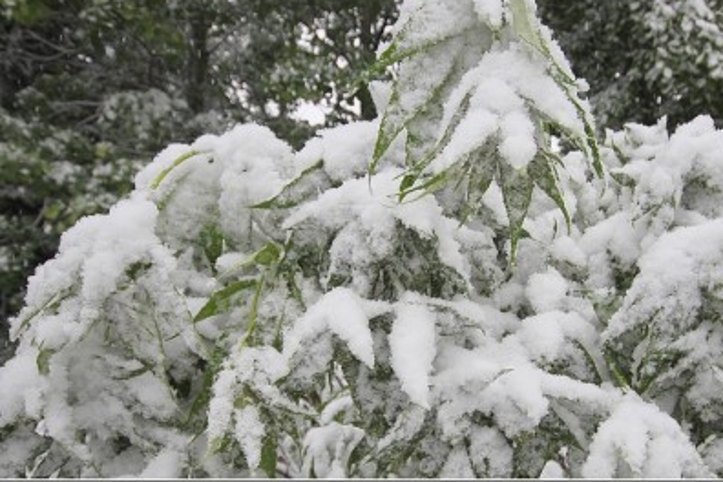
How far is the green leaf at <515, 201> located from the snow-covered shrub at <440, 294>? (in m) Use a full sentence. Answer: Between the green leaf at <515, 201> and the snow-covered shrub at <440, 294>, the distance is 0.203m.
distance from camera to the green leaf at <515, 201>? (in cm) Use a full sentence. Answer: From where the picture was taken, the green leaf at <515, 201> is about 99.0cm away.
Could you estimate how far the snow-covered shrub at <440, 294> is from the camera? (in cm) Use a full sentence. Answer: The camera sees the snow-covered shrub at <440, 294> at a depth of 113.7cm.
